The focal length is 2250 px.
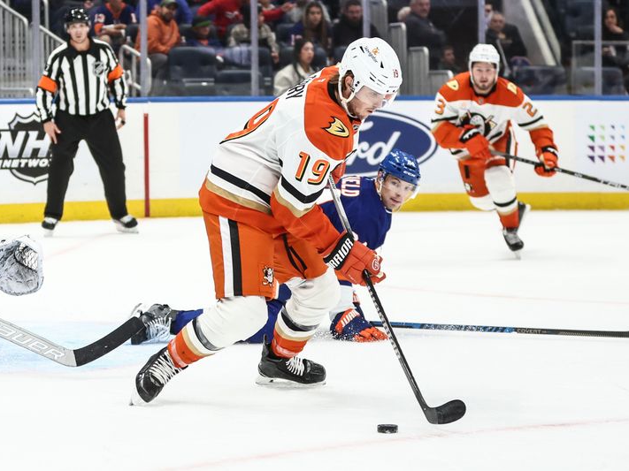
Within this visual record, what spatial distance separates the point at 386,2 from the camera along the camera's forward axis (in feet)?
54.9

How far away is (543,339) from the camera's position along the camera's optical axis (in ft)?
25.6

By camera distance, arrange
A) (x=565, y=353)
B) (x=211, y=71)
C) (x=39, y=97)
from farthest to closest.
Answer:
(x=211, y=71) > (x=39, y=97) > (x=565, y=353)

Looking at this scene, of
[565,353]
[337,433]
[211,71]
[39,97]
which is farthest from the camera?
[211,71]

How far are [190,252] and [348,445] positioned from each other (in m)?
7.45

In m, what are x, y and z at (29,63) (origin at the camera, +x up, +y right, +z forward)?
(1.17, -1.93, 15.25)

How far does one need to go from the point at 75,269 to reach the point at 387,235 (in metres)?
3.31

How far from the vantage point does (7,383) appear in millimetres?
6478

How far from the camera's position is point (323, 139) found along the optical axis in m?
5.48

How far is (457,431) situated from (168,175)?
423 inches

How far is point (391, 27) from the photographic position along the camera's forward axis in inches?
655

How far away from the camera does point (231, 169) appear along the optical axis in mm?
5945

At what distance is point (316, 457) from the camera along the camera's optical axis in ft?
16.4

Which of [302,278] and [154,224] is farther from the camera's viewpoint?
[154,224]

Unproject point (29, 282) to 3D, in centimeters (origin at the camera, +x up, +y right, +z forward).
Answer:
(-15, -93, 736)

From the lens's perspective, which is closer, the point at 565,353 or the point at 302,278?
the point at 302,278

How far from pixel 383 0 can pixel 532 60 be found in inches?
50.6

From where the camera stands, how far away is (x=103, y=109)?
14.3m

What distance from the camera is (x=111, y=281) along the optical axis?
10.6m

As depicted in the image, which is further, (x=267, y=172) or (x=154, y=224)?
(x=154, y=224)

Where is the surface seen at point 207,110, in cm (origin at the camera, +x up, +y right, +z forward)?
(89, -77, 1612)

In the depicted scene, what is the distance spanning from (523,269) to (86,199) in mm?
5111

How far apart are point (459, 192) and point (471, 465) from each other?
12234 millimetres
